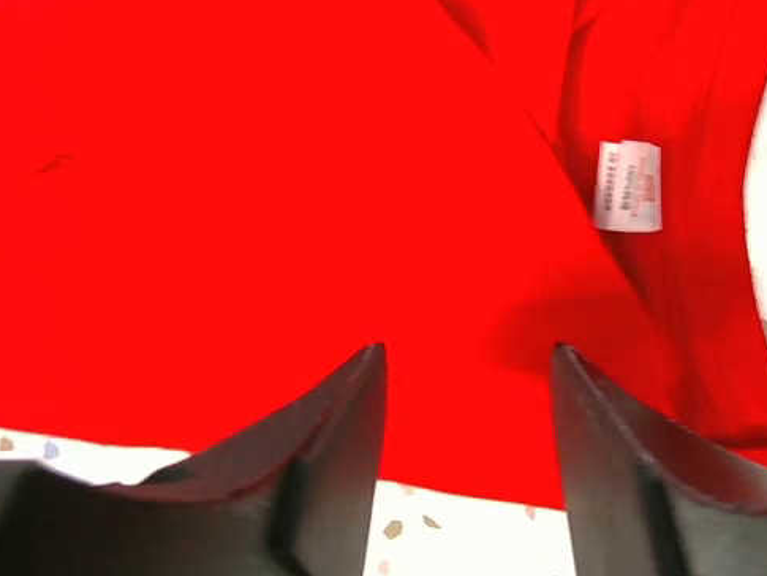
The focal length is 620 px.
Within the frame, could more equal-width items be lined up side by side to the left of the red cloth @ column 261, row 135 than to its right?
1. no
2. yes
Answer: 1. no
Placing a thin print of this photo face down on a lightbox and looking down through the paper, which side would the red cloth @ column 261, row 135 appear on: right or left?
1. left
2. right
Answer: 2. right
